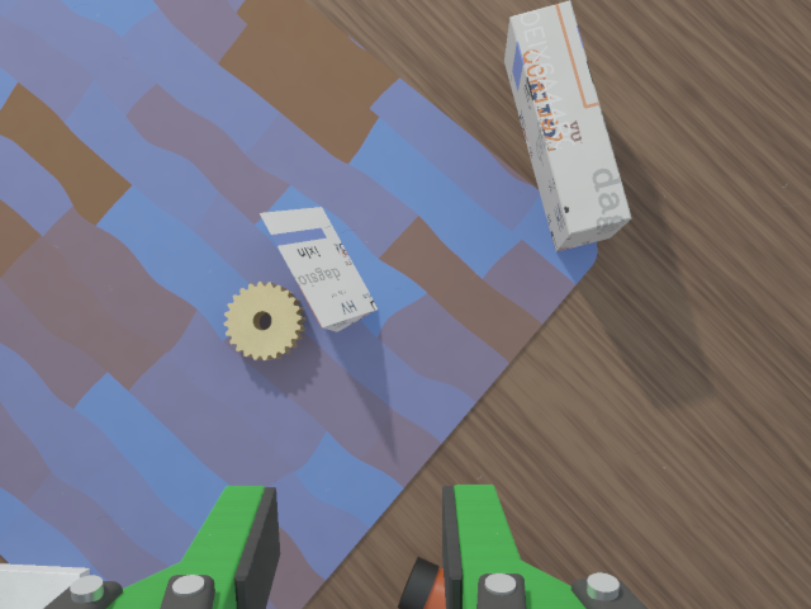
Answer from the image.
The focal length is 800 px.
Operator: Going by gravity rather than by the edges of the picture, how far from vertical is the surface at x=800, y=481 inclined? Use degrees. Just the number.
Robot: 90
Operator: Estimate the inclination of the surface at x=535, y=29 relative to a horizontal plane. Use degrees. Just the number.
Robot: 0
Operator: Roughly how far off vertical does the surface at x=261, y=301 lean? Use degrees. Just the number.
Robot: 90
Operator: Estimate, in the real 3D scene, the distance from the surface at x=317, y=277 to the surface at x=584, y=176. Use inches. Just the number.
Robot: 6
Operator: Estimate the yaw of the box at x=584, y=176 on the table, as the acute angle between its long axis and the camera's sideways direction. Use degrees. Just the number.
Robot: 76
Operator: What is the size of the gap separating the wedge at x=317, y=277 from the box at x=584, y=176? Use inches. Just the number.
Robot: 4
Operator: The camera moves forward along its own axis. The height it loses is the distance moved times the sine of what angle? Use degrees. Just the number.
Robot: 84
